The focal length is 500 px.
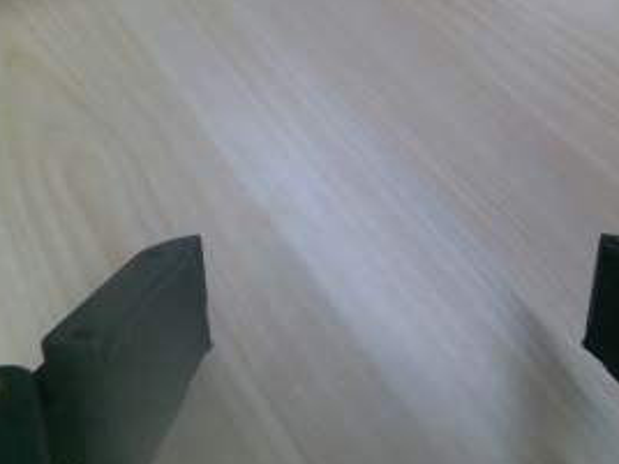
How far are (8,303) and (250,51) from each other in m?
0.099

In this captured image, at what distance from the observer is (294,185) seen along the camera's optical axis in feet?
0.455

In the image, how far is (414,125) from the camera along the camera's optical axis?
0.472ft

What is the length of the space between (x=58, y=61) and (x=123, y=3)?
0.101ft

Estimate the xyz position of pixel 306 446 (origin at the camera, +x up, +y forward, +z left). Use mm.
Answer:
(-47, 109, 1)

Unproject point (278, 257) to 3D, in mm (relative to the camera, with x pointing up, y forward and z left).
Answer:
(-6, 130, 8)

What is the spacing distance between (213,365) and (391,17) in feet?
0.401

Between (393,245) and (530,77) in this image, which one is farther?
(530,77)

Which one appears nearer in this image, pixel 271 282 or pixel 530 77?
pixel 271 282

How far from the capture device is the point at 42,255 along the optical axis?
0.137 meters

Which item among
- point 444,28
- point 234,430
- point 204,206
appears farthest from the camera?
point 444,28

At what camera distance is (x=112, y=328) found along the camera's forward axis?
0.066 meters

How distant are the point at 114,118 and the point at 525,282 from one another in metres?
0.126

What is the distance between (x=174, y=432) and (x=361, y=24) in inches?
5.20

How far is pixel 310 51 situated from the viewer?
160mm

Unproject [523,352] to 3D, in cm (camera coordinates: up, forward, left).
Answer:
(-2.8, 11.2, -5.0)

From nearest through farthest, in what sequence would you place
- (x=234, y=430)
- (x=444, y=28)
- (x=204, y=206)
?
(x=234, y=430), (x=204, y=206), (x=444, y=28)

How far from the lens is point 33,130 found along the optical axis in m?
0.156

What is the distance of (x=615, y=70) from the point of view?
0.146 meters

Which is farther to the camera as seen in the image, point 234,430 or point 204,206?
point 204,206

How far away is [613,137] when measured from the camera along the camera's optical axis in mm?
136

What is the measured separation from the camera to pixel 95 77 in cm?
16.4

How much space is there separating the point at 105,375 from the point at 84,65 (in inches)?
5.25
